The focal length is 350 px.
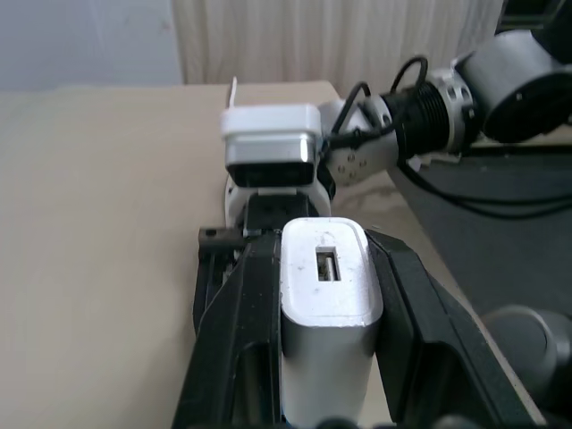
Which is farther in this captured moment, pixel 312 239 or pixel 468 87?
pixel 468 87

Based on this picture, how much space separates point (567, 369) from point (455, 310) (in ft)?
1.073

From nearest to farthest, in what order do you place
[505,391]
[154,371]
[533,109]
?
1. [505,391]
2. [154,371]
3. [533,109]

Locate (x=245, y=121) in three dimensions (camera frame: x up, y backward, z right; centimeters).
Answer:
(4.4, -16.1, -1.9)

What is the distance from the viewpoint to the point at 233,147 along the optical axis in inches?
6.39

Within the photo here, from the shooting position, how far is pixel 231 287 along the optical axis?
0.244 feet

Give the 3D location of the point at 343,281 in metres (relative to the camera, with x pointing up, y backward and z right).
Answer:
(-0.015, -0.080, 0.013)

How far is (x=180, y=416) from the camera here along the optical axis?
5.3 centimetres

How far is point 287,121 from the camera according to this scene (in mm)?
161

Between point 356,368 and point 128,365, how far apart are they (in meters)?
0.161

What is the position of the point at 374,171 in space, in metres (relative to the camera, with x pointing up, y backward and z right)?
(0.037, -0.286, 0.072)

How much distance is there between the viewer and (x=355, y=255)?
0.285ft

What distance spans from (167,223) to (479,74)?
0.275m

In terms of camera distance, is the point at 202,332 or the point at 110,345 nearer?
the point at 202,332

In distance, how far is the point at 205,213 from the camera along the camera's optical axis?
315 mm

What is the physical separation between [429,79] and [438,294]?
0.249 m

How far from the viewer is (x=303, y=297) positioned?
0.077 meters

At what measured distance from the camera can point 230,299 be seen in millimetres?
71

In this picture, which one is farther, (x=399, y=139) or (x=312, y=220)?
(x=399, y=139)

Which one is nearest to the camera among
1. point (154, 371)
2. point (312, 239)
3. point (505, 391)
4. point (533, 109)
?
point (505, 391)

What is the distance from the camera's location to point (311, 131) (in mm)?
163

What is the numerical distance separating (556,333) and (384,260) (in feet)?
1.089

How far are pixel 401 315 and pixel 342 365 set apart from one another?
22 mm
